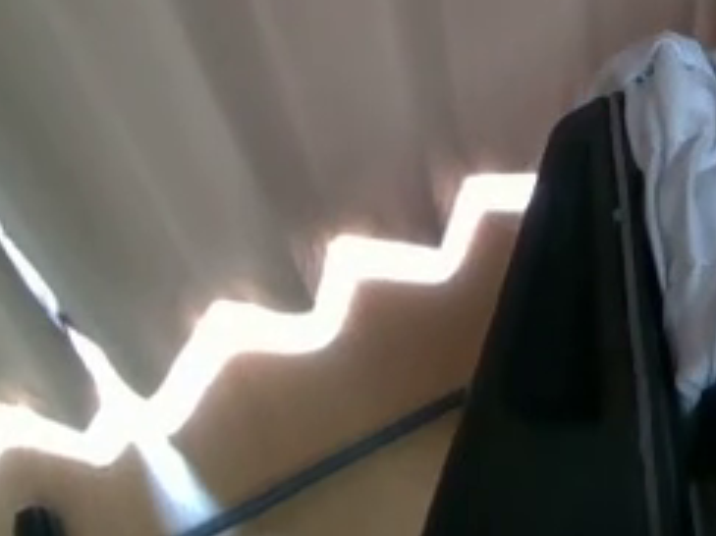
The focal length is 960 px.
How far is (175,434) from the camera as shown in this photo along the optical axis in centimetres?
117.3

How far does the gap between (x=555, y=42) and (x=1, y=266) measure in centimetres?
58.8

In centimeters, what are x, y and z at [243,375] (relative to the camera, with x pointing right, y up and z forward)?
(-12.7, -12.3, 119.5)

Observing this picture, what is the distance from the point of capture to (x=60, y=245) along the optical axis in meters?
1.005

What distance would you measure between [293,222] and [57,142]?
0.853 feet

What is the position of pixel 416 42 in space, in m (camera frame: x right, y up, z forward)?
(0.058, 0.225, 0.945)

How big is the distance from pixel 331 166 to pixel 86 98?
0.825ft

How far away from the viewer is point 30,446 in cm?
118.0

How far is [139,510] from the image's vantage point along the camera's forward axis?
3.690 ft

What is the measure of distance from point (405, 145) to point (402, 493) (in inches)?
14.84

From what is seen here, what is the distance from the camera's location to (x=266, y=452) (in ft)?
3.729

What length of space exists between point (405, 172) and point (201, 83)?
25.4cm

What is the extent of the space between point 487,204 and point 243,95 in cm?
34.3

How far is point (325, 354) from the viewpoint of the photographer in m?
1.198

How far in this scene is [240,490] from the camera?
1.117 metres

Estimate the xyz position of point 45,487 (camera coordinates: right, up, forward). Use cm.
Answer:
(-32.8, -23.4, 116.2)

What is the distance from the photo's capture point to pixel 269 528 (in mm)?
1084

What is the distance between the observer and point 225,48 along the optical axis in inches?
35.28
